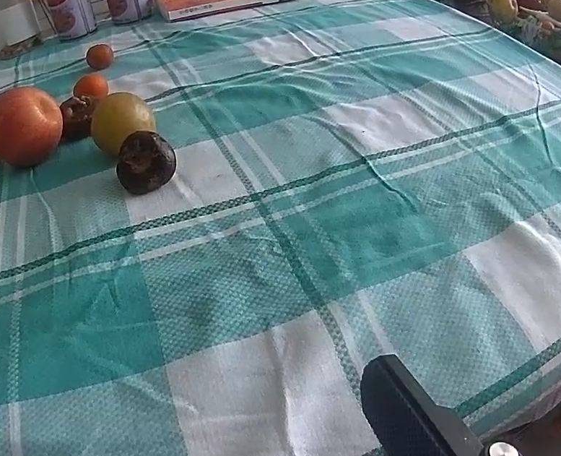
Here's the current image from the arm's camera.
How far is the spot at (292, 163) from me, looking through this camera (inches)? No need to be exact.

Approximately 12 in.

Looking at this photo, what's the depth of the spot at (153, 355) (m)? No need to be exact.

Approximately 0.20 m.

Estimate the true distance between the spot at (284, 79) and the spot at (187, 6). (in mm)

Approximately 259 mm.

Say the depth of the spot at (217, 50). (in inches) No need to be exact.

Approximately 18 in.

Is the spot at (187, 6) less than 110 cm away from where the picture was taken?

Yes.

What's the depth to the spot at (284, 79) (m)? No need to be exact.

Approximately 0.40 m.

